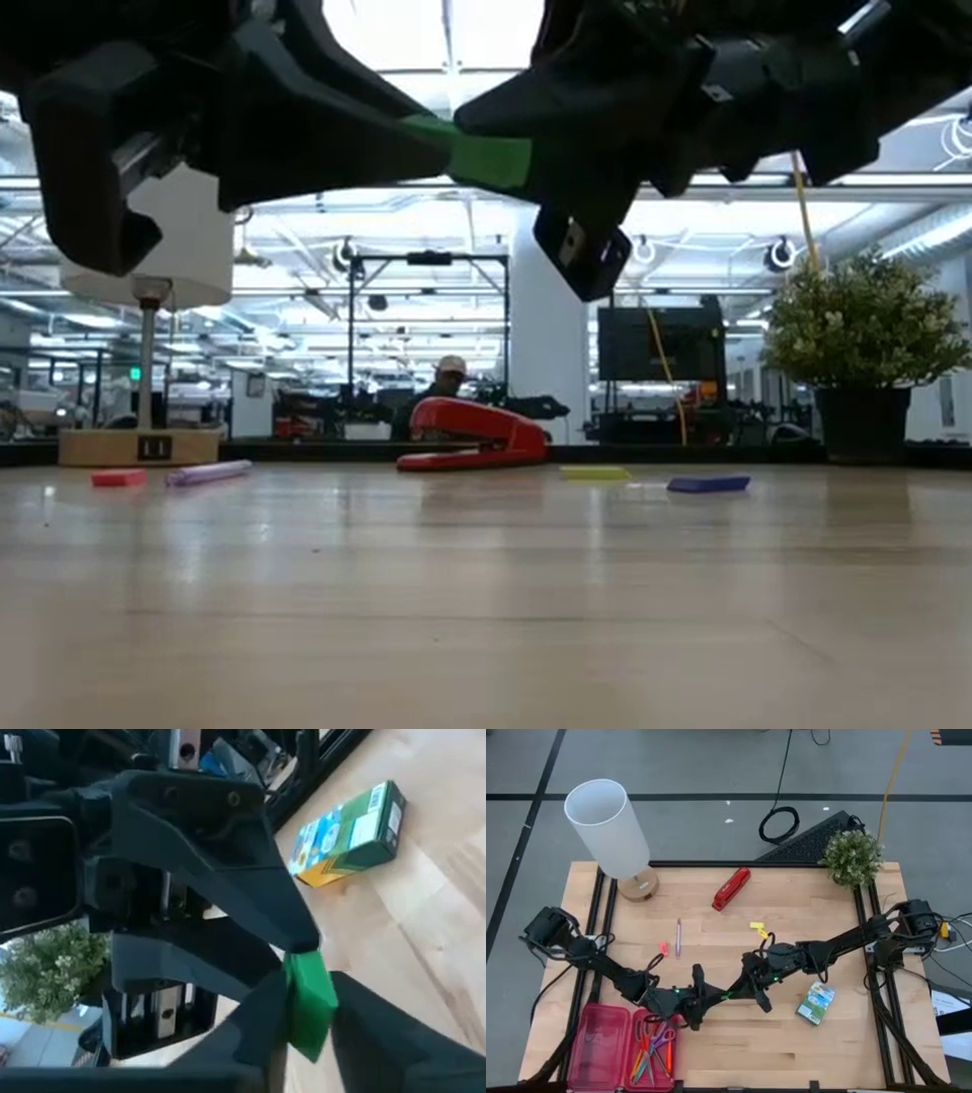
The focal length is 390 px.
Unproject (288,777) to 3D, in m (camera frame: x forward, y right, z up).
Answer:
(0.571, 0.068, 0.197)

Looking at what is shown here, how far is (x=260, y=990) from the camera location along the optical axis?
0.297 ft

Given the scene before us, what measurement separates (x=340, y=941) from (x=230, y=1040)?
26.2 centimetres

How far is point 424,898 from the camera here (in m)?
0.266

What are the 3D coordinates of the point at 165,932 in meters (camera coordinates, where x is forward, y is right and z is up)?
(0.153, -0.030, -0.008)

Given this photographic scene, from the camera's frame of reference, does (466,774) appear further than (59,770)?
Yes

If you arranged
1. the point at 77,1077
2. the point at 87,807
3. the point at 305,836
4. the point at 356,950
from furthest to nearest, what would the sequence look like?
the point at 305,836, the point at 356,950, the point at 87,807, the point at 77,1077

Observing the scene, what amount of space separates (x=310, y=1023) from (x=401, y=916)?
0.690 feet

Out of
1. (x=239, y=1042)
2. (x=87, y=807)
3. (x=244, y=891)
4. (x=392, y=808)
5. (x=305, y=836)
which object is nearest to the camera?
(x=239, y=1042)

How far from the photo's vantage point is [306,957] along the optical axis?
102 millimetres

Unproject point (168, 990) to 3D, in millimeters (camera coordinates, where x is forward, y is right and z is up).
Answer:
(188, -36, -39)

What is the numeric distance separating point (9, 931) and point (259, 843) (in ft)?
0.322

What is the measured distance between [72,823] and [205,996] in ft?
0.356

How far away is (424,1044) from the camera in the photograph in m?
0.062

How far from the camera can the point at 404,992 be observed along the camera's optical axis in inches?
9.39

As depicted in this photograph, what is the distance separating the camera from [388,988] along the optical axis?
0.250m

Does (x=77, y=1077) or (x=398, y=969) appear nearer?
(x=77, y=1077)

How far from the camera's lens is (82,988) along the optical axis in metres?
0.579

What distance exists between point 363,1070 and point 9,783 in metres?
0.148

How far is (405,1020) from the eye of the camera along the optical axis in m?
0.071

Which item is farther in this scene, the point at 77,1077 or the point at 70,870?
the point at 70,870

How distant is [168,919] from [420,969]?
6.44 inches

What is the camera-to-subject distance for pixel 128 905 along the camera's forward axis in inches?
6.46
